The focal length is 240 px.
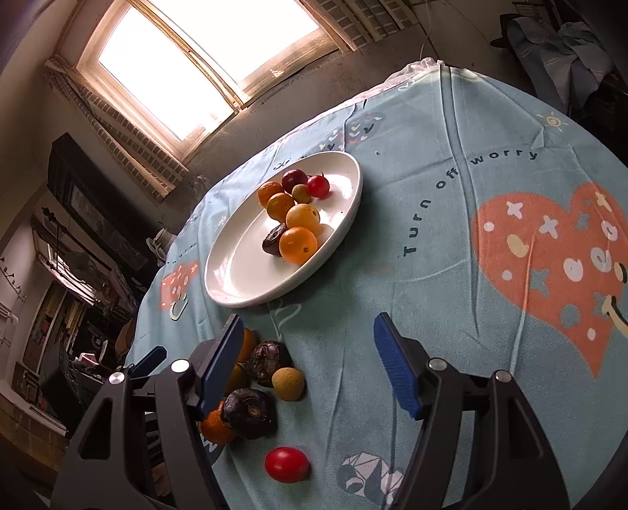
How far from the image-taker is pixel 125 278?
161.2 cm

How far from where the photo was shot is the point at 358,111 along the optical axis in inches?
16.68

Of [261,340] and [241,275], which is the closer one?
[261,340]

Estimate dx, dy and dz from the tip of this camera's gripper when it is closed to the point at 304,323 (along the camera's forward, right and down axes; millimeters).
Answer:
(80, -7, 24)

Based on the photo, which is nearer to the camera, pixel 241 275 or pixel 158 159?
pixel 241 275

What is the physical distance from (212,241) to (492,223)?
0.456m

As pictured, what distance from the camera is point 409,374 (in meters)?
0.072

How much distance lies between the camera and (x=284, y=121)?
1010 mm

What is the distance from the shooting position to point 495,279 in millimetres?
118

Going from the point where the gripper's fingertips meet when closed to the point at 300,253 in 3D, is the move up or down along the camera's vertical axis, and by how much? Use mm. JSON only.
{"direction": "up", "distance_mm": 39}

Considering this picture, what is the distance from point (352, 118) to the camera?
364 mm

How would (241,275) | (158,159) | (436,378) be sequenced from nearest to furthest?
(436,378) → (241,275) → (158,159)

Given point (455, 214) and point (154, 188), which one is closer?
point (455, 214)

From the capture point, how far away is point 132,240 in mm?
1370

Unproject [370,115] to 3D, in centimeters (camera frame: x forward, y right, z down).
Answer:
(34.2, 9.9, -23.1)

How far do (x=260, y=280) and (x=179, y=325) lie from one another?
20.3 cm

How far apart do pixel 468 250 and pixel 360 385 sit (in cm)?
12.0

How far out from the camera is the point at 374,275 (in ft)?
0.629

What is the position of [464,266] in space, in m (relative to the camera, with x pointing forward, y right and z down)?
(0.139, 0.104, 0.008)

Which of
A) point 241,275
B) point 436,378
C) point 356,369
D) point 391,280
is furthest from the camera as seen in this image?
point 241,275

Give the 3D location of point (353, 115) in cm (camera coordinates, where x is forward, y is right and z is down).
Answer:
(41.0, 8.2, -27.3)

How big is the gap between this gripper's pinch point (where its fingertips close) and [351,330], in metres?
0.060

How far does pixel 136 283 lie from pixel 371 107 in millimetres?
2197

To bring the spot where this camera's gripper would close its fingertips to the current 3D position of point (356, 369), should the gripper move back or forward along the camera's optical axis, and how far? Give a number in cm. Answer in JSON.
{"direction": "forward", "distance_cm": 2.5}

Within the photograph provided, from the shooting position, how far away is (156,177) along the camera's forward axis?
1087mm

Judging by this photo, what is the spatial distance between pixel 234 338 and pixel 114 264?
89.87 inches

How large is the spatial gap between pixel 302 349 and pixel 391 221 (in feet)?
0.451
